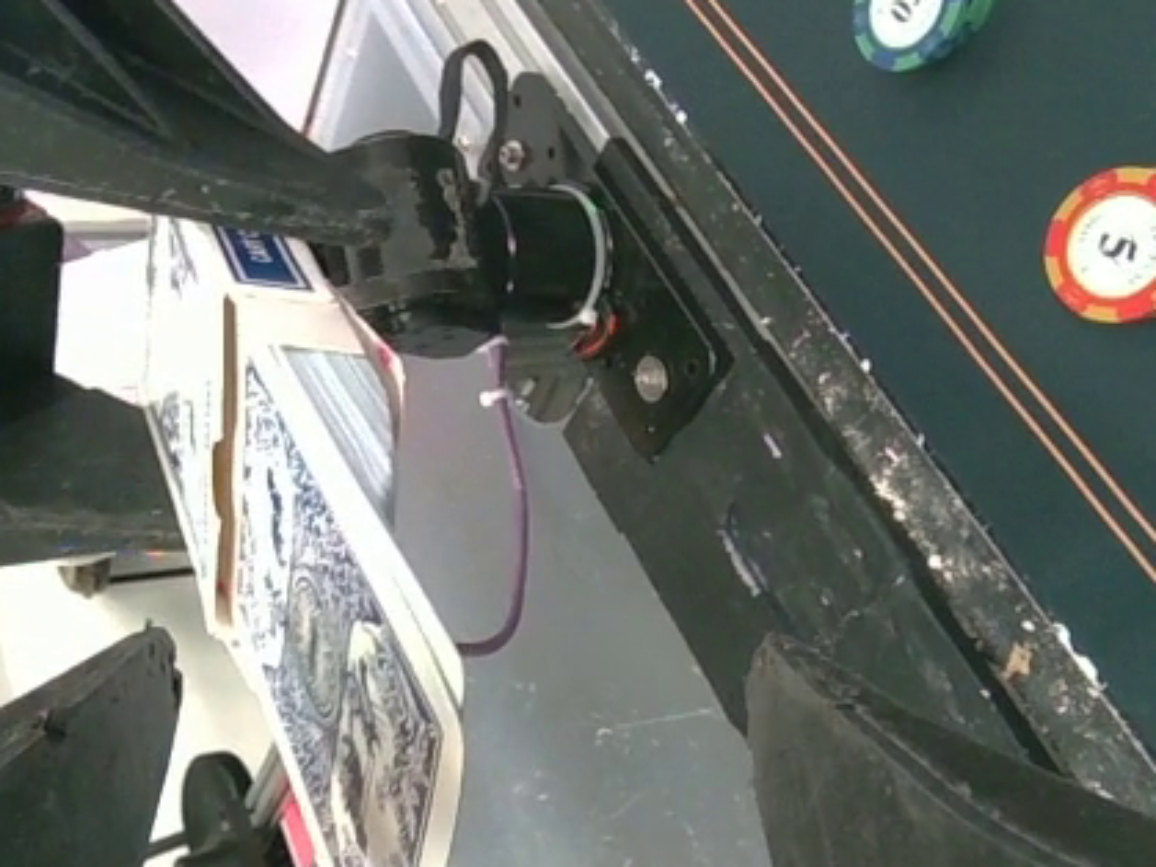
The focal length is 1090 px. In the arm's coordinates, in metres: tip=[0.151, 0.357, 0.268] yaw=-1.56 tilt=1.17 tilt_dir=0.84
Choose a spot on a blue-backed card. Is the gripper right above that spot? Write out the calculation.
Blue-backed card: at (357, 722)
Spot straight below the gripper: (456, 654)
Offset right in the picture ~ 0.001 m
Offset up in the picture ~ -0.006 m
Picture right, in the arm's axes = (cos(yaw), sin(yaw)) = (cos(-1.56), sin(-1.56)) = (0.011, -1.000)
Picture up, in the arm's axes = (-sin(yaw), cos(yaw)) = (1.000, 0.011)
Move = offset right * picture right + offset up * picture up = 0.001 * (0.011, -1.000) + (-0.006) * (1.000, 0.011) = (-0.006, -0.001) m
Target = tip + move = (0.151, 0.357) + (-0.006, -0.001) = (0.145, 0.356) m
Distance to move = sqrt((-0.006)**2 + (-0.001)**2) = 0.006 m
Lined up (within 0.02 m)? 0.006 < 0.02, so yes
